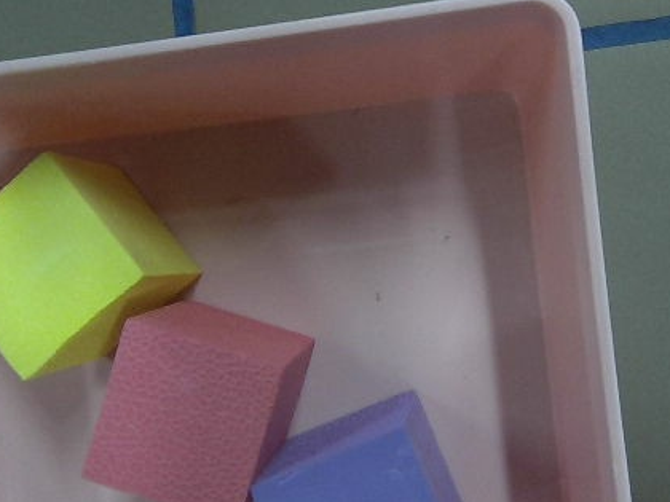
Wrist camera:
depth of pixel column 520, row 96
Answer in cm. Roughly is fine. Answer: 31
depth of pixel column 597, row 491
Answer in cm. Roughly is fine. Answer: 25
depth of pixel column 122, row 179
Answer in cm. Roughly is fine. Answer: 34
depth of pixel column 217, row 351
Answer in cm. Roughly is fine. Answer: 28
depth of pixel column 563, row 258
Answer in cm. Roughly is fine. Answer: 26
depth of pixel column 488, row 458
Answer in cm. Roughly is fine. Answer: 32
